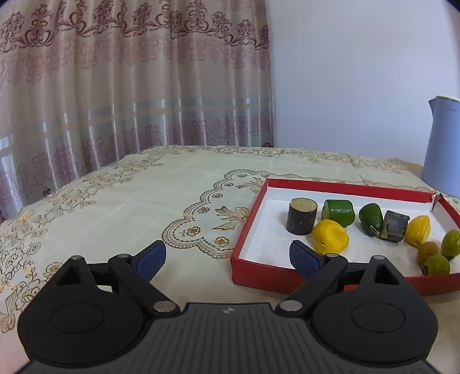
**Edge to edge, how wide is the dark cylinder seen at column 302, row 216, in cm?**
3.3

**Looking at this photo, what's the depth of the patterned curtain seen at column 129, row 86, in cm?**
77.5

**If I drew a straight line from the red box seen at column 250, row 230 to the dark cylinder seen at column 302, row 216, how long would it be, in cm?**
6.2

